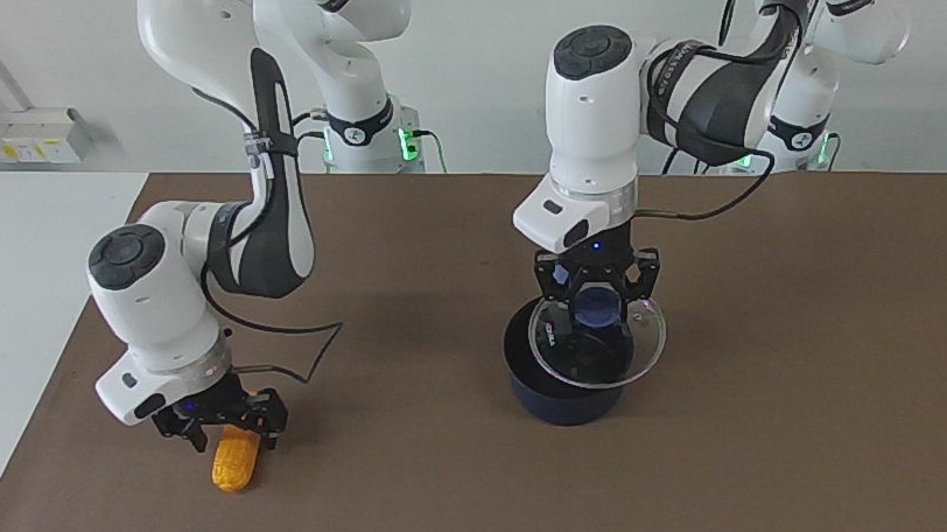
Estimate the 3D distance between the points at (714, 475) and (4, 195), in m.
1.232
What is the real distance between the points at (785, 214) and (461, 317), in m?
0.564
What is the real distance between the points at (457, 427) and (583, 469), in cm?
17.9
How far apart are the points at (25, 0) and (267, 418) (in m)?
1.429
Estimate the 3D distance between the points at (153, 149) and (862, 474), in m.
1.980
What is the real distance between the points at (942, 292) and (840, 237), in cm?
17.2
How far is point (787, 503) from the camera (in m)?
0.903
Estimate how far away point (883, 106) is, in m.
1.932
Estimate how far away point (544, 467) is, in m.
0.927
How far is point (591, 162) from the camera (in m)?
0.651
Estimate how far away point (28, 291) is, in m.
1.078
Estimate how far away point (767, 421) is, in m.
0.971
